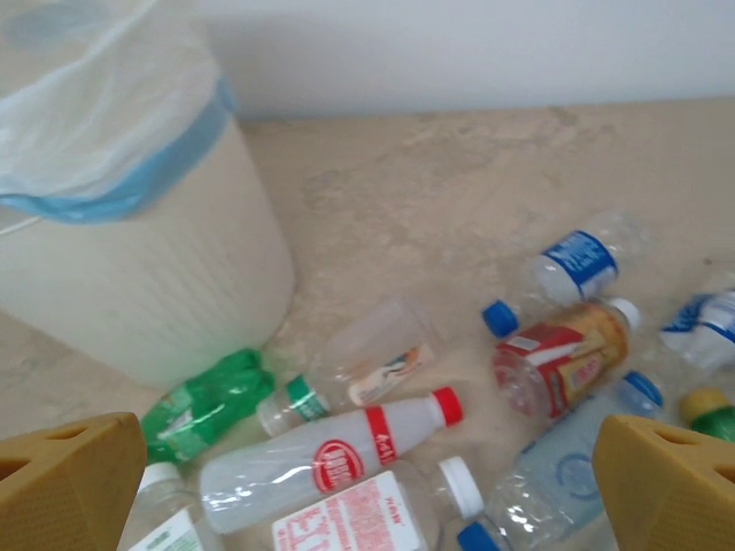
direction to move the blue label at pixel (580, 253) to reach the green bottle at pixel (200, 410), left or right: left
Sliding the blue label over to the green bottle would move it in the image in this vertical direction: down.
